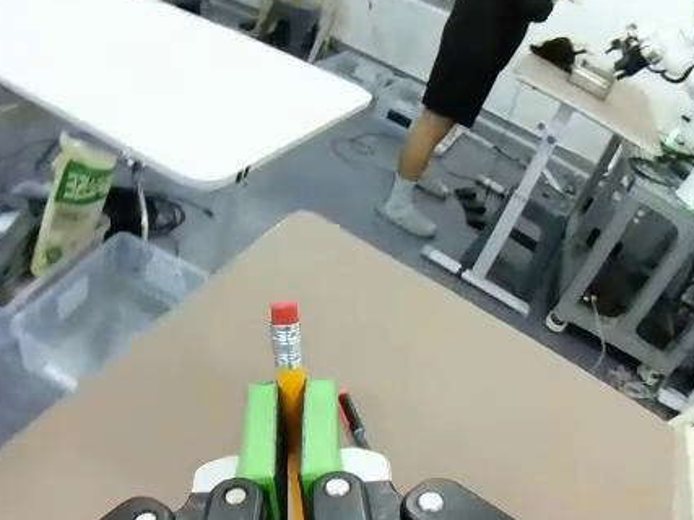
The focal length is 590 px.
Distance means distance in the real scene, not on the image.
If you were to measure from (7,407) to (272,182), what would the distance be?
1.613m

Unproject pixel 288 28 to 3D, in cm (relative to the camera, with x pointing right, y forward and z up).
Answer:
(-39.8, 399.9, 166.1)

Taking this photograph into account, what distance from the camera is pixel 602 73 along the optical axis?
6.926 feet

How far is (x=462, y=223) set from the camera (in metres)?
2.968

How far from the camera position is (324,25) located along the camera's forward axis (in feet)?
13.238

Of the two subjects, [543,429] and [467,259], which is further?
[467,259]

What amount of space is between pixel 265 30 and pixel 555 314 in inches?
113.02

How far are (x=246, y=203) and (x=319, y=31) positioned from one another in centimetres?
213.1

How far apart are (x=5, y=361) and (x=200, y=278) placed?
63.4 cm

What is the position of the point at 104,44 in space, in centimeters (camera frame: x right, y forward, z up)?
(-47.3, 104.7, 43.0)

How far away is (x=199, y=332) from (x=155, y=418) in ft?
0.381

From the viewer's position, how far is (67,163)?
152.9cm

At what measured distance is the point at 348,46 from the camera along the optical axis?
448.2 cm

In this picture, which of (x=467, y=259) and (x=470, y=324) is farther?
(x=467, y=259)

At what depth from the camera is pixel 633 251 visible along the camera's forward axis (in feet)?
8.268

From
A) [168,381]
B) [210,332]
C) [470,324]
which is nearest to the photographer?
[168,381]

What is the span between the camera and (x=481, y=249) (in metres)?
2.623

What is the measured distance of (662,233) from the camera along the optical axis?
2.419 meters

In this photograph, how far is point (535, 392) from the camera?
663mm

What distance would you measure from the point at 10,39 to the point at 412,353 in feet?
3.106

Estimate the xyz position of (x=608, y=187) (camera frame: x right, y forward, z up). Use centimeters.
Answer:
(135.9, 284.5, 37.0)

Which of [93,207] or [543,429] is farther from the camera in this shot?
[93,207]

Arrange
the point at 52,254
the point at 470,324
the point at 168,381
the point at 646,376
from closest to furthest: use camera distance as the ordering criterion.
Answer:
the point at 168,381 → the point at 470,324 → the point at 52,254 → the point at 646,376
